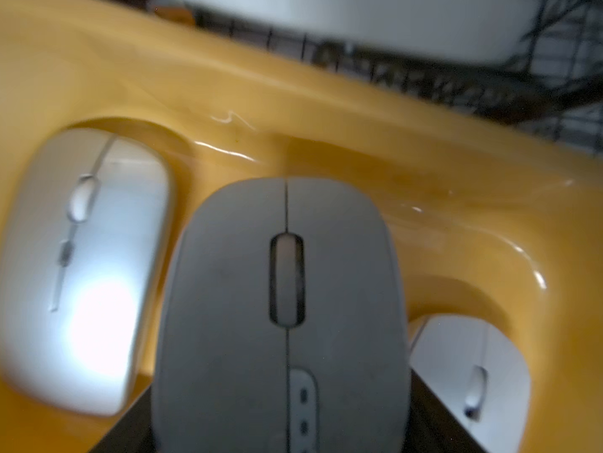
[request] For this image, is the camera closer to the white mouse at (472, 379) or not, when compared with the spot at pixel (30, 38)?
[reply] no
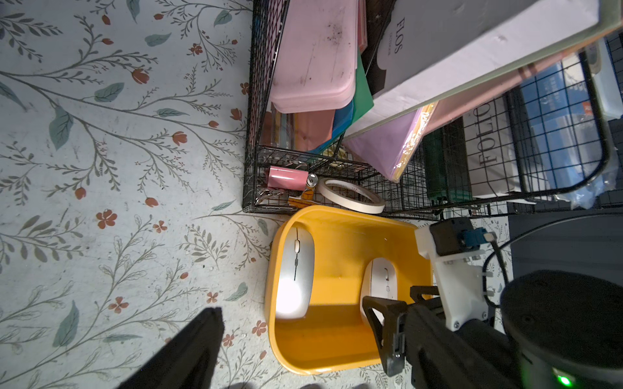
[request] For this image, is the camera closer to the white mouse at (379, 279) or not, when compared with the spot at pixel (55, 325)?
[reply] no
